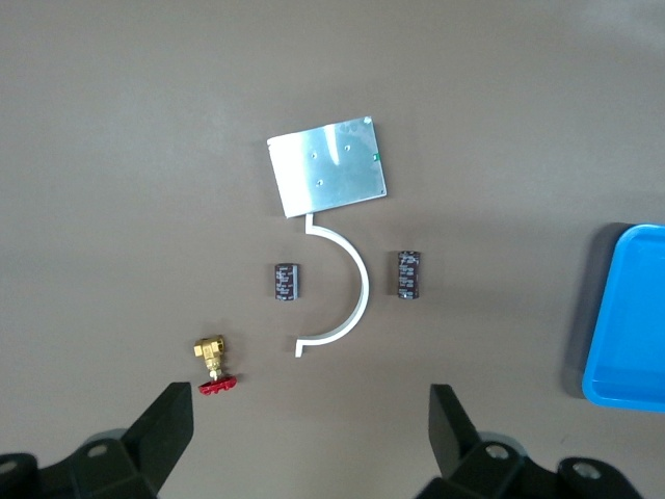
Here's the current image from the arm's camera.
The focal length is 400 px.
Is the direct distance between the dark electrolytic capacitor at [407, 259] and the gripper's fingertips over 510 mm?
No
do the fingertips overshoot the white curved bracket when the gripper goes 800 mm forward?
Yes
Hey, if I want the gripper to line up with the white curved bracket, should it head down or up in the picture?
Up
